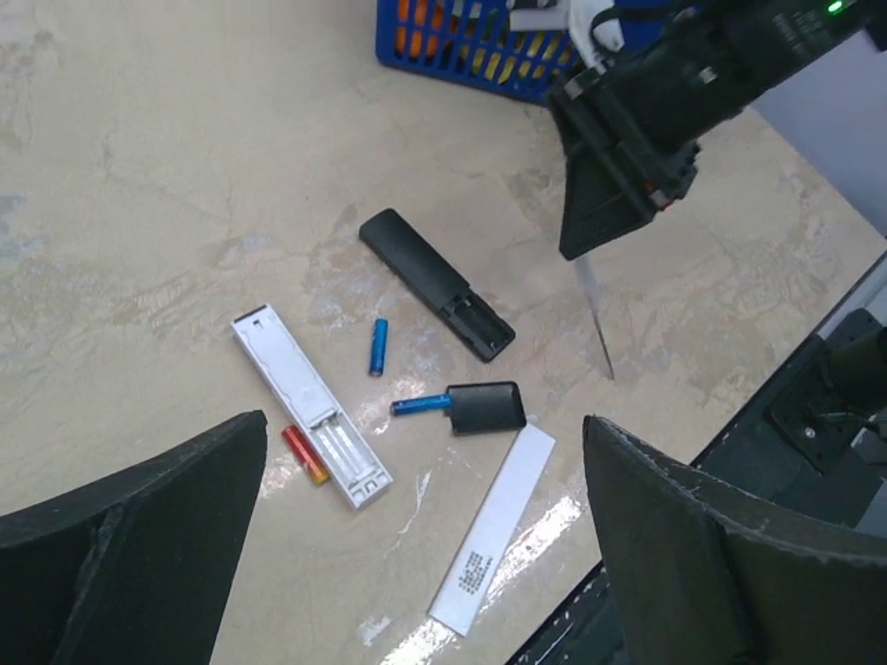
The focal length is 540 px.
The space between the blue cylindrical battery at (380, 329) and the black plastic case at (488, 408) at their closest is 4.9 centimeters.
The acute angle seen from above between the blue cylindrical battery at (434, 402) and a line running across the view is 13°.
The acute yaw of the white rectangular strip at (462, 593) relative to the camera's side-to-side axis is 60°.
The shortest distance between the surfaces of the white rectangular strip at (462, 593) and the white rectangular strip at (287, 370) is 6.4 centimeters.
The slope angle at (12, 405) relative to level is 0°.
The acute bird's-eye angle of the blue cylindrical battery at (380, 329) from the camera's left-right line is 87°.
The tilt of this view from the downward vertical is 29°.
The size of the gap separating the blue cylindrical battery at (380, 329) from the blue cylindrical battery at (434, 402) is 2.3 centimeters.
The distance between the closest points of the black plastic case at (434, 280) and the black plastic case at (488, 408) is 1.7 centimeters.
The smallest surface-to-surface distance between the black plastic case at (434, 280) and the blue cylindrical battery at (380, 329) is 3.6 centimeters.
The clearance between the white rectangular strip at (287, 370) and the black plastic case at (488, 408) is 6.1 centimeters.
